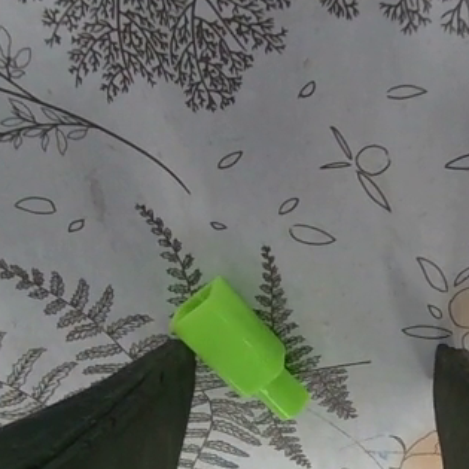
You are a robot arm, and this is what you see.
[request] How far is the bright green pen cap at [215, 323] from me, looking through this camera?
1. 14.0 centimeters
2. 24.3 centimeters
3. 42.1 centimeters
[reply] 1.
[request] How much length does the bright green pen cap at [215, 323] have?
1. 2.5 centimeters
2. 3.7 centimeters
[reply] 2.
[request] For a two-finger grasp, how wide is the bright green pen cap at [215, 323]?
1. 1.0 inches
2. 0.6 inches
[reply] 2.
